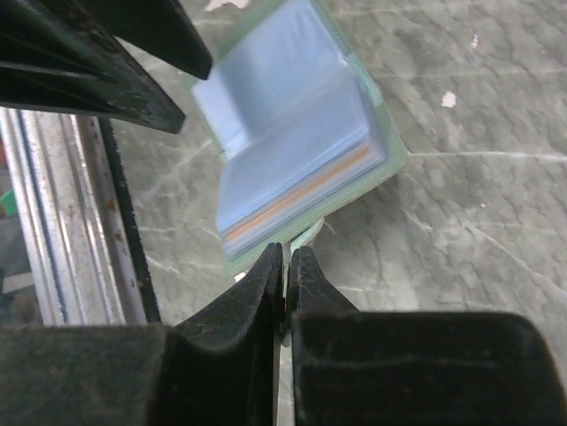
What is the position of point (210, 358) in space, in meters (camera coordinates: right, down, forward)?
(-0.008, 0.015, 0.044)

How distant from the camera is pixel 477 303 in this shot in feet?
0.657

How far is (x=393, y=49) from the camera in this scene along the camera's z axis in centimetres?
21.3

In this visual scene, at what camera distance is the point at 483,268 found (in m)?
0.198

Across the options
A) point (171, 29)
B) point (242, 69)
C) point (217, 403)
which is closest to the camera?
point (217, 403)

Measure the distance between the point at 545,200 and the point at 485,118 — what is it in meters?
0.048

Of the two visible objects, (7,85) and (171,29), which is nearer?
(7,85)

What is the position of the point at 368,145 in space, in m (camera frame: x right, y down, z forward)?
(0.035, -0.028, 0.168)

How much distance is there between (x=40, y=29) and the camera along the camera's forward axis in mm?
145

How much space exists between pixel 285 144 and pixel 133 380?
0.600ft

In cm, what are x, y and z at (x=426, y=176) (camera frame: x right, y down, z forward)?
(7.4, -1.9, 20.9)

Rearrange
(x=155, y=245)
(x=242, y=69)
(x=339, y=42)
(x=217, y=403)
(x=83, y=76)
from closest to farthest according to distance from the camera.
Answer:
(x=217, y=403), (x=83, y=76), (x=339, y=42), (x=242, y=69), (x=155, y=245)

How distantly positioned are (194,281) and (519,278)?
19.5cm

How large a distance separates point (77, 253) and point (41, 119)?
0.115 meters

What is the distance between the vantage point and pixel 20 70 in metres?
0.158

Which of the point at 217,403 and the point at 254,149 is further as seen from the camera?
the point at 254,149

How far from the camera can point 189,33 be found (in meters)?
0.190

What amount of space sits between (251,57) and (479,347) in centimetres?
23.5

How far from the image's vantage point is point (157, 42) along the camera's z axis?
0.644 feet

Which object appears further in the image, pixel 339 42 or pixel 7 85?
pixel 339 42

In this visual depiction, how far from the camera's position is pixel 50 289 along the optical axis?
1.130 feet

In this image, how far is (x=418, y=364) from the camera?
0.103 feet

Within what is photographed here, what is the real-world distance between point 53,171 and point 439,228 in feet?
0.980
